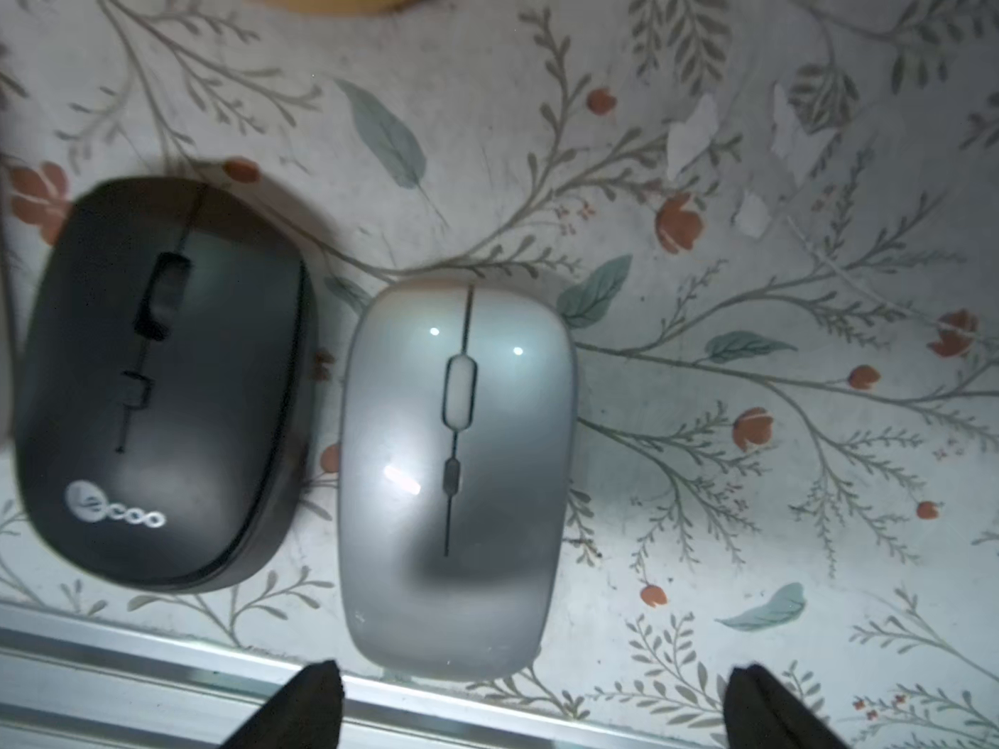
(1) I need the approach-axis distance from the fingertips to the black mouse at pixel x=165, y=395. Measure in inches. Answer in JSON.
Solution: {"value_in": 1.4}
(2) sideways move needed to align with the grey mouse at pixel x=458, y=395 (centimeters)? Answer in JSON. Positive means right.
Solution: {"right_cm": -2.0}
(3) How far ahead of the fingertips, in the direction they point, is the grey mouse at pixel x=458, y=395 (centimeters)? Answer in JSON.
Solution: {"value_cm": 4.2}
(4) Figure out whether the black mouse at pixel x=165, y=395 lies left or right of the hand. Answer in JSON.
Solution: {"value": "left"}
